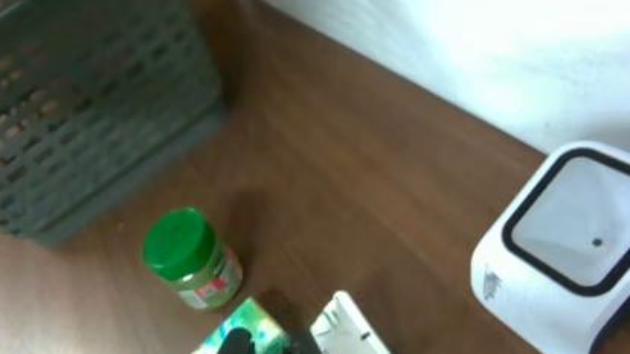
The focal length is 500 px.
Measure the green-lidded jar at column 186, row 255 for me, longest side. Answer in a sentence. Taking its longest dimension, the green-lidded jar at column 186, row 255 measures about 0.100 meters.
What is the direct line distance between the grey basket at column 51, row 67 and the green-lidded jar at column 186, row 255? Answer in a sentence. The vector from the grey basket at column 51, row 67 to the green-lidded jar at column 186, row 255 has a length of 0.262 meters.
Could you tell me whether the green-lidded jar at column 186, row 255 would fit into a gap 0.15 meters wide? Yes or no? yes
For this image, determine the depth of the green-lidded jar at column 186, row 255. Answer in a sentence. The distance between the lens and the green-lidded jar at column 186, row 255 is 0.428 meters.
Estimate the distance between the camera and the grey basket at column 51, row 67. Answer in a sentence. Measured from the camera, the grey basket at column 51, row 67 is 0.526 meters away.
